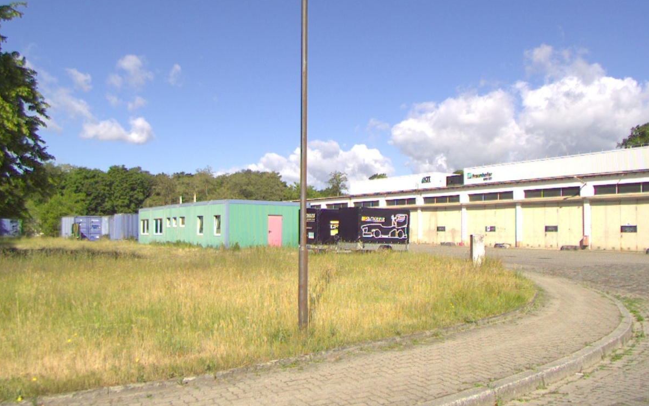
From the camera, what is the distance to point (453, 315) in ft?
26.4

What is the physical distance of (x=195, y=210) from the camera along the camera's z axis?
33.9 meters

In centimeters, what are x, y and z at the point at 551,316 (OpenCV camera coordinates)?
(366, 178, 904)

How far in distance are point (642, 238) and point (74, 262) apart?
39.7 metres

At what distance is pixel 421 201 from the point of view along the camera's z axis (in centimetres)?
5729

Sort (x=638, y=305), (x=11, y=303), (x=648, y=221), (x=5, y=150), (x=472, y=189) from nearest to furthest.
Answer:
1. (x=11, y=303)
2. (x=638, y=305)
3. (x=5, y=150)
4. (x=648, y=221)
5. (x=472, y=189)

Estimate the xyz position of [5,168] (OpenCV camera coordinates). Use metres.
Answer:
(-10.39, -1.06, 16.72)

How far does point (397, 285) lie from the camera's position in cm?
1071

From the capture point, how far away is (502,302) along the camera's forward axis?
9460 millimetres

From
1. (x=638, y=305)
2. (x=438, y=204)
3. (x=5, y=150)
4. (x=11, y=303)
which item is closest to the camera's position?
(x=11, y=303)

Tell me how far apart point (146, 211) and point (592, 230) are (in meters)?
34.5

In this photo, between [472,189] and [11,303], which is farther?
[472,189]

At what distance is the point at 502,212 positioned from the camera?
49.7 metres

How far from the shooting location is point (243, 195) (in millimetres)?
31555

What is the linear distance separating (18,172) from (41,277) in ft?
20.3

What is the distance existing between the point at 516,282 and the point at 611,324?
11.4 feet

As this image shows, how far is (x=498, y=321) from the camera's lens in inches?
334

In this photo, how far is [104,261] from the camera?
13427 millimetres

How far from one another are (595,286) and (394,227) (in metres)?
12.6

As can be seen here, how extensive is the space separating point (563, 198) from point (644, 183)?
5620mm

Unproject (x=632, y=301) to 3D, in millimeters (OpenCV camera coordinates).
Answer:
(6689, 2076, 12300)

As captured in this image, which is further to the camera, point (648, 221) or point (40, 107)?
point (648, 221)

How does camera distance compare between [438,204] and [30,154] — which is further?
[438,204]
